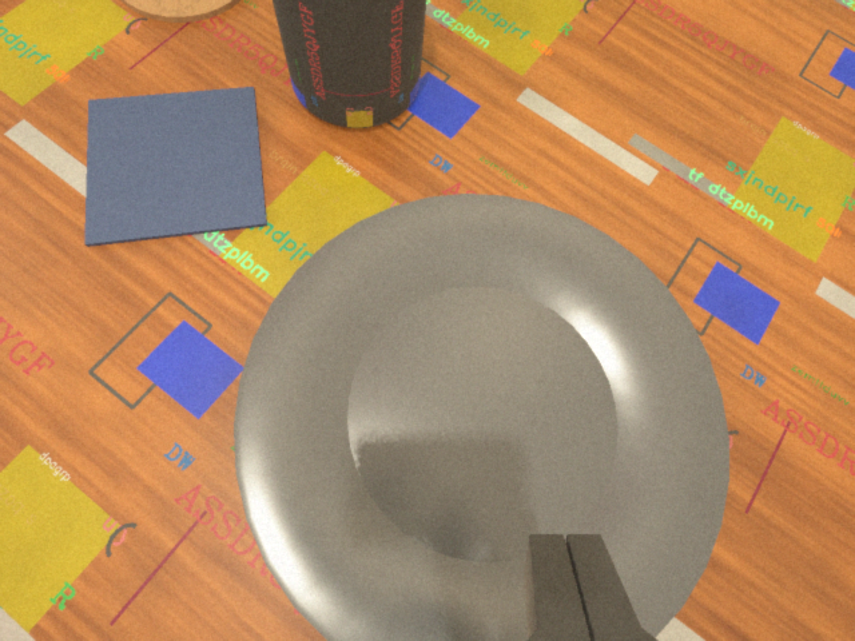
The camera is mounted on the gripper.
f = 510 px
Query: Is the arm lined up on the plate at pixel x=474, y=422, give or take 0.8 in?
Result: No.
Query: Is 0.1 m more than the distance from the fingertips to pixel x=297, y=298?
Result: No.
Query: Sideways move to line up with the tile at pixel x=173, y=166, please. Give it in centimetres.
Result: That's 16.9 cm to the left.
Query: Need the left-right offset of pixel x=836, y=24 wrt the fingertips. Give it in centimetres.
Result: Looks like 24.0 cm to the right.
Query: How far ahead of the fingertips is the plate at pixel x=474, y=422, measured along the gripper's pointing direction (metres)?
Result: 0.103 m in the pointing direction.
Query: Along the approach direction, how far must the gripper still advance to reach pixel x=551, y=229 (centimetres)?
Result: About 17.1 cm along the axis.
